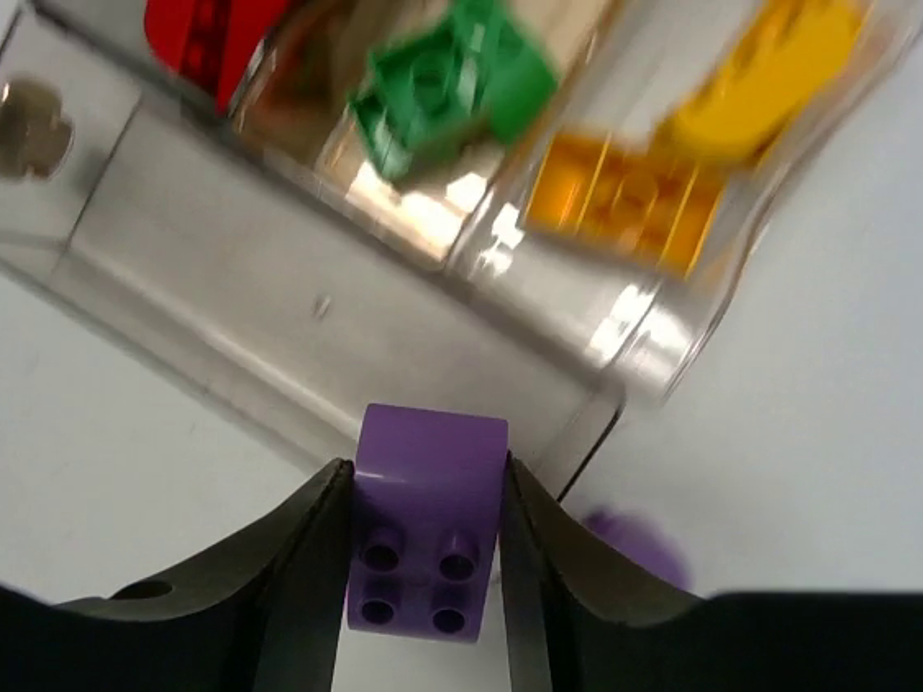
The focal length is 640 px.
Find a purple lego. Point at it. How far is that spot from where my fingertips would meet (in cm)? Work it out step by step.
Where the fingertips would meet: pixel (427, 474), depth ~ 14.9 cm
Purple lego: pixel (430, 468), depth ~ 13.0 cm
Ahead = object depth - fingertip depth = 13.0 - 14.9 = -1.9 cm
Right of the fingertips ~ 0.1 cm
Down from the fingertips ~ -0.3 cm
Straight-line distance = sqrt(ahead**2 + right**2 + down**2) = sqrt((-1.9)**2 + 0.1**2 + (-0.3)**2) = 1.9 cm
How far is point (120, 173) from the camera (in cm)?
26.5
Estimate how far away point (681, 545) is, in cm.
26.6
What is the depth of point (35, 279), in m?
0.275
